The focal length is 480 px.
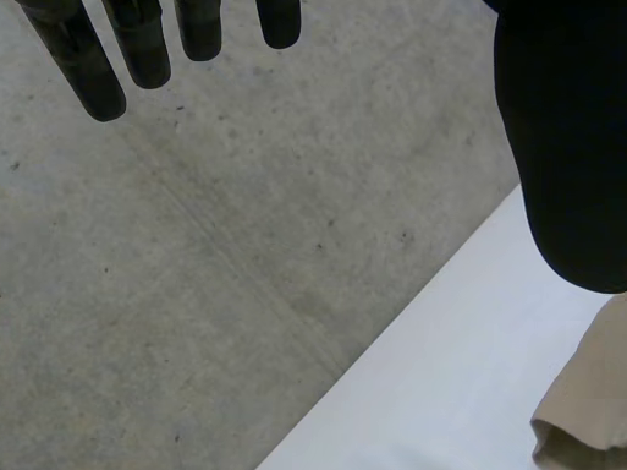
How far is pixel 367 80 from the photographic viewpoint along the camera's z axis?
0.750 m

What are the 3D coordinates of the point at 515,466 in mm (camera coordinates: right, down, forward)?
(134, 154, 325)

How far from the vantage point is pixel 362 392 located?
58.3 cm

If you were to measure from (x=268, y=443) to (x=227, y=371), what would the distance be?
0.358ft

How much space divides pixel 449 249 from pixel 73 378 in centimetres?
55.6

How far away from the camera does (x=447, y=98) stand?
79.3 centimetres

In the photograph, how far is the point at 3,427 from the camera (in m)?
0.539

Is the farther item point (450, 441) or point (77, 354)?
point (77, 354)

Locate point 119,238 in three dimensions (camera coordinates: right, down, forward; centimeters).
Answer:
(-25.0, 0.4, 60.6)

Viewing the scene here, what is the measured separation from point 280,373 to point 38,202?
381mm

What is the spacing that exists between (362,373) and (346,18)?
536mm

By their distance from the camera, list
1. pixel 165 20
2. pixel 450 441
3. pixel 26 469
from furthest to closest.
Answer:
pixel 165 20
pixel 26 469
pixel 450 441

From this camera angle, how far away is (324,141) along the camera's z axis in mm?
714

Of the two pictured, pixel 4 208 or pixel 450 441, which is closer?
pixel 450 441

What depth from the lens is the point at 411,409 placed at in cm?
47.2

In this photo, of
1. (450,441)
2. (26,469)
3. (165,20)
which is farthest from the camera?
(165,20)

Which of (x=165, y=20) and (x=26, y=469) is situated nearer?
(x=26, y=469)

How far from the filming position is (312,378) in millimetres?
662

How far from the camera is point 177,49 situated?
660 millimetres

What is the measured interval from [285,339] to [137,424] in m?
0.213

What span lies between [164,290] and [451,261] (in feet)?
1.381

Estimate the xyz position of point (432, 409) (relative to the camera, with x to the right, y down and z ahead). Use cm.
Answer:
(10.8, 16.0, 44.6)

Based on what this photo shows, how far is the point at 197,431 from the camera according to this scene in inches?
23.84
